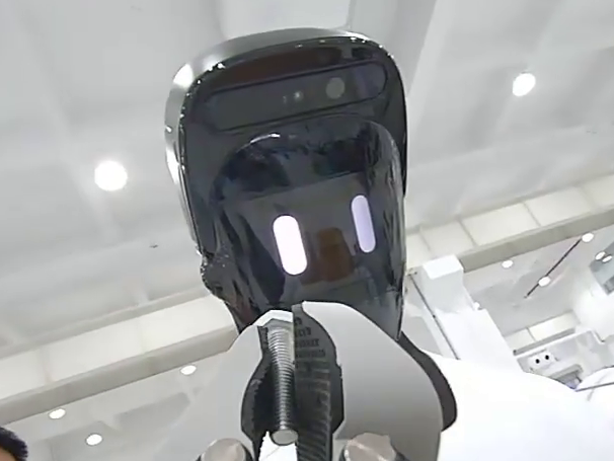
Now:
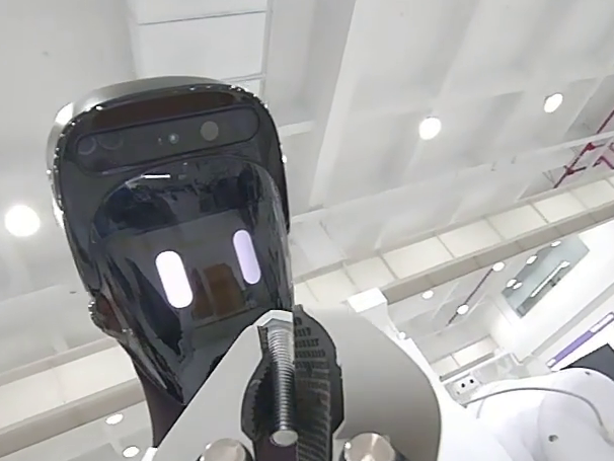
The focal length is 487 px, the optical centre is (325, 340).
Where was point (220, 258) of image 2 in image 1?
[333, 222]
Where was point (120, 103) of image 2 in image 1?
[245, 59]
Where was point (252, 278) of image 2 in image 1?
[368, 244]
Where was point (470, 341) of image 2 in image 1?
[549, 316]
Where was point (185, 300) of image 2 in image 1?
[301, 265]
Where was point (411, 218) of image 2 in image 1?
[496, 182]
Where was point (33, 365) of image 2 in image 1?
[121, 313]
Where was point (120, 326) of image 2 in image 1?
[228, 286]
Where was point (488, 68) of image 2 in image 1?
[593, 19]
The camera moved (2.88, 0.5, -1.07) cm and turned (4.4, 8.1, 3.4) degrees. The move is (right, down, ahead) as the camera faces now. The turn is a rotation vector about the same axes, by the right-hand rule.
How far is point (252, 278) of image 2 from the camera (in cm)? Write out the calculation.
Match in image 1: (368, 244)
Lens distortion: small
Corrected for the turn = (368, 244) rotated by (-4.4, -8.1, -3.4) degrees = (294, 282)
Parallax in x = 294 - 252 = 42 px
Pixels from centre = 294 - 325 = -31 px
Depth = (focal length · move right - pixels from centre · move ahead) / parallax = (487 · 2.88 - (-31) · (-1.07)) / 42 = (1402.56 - 33.17) / 42 = 1369.39 / 42 = 32.6 cm
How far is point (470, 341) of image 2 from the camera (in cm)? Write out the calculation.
Match in image 1: (549, 316)
Lens distortion: small
Corrected for the turn = (549, 316) rotated by (-4.4, -8.1, -3.4) degrees = (469, 343)
Parallax in y = 343 - 341 = 2 px, too small to triangulate
Depth ≈ 748.0 cm
